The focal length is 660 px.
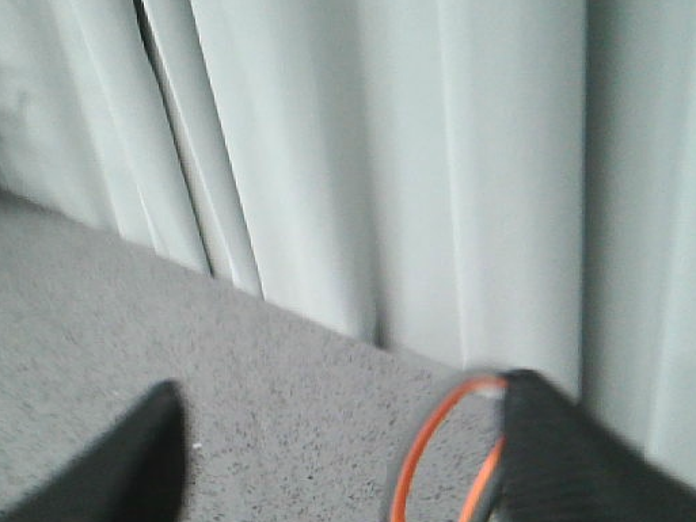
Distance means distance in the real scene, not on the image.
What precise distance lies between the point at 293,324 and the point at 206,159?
0.478 feet

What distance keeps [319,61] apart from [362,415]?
225 mm

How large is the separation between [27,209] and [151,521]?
0.77 metres

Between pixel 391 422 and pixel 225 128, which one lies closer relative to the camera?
pixel 391 422

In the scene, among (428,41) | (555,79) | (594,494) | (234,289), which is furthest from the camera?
(234,289)

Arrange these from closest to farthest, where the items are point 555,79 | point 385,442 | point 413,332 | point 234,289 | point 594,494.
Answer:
1. point 594,494
2. point 555,79
3. point 385,442
4. point 413,332
5. point 234,289

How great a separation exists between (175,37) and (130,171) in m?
0.17

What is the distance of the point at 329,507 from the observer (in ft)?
1.22

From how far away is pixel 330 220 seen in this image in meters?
0.46

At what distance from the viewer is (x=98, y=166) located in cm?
65.4

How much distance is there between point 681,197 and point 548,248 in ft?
0.27

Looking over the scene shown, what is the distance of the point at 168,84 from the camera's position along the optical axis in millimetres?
515

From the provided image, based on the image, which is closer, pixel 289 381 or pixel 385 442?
pixel 385 442

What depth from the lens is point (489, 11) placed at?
30.8cm

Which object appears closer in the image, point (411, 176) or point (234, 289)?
point (411, 176)

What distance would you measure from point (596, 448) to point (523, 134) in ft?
0.89

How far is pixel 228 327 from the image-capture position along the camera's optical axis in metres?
0.53

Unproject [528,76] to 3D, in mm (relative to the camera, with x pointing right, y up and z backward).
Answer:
(87, 89, -319)

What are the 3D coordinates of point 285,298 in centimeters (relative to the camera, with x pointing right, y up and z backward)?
(-5.1, -3.1, -53.8)

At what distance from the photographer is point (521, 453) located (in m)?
0.10

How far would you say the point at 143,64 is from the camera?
520mm

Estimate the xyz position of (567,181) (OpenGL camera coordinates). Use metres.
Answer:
(0.115, 0.042, -0.349)

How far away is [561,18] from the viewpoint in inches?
12.07
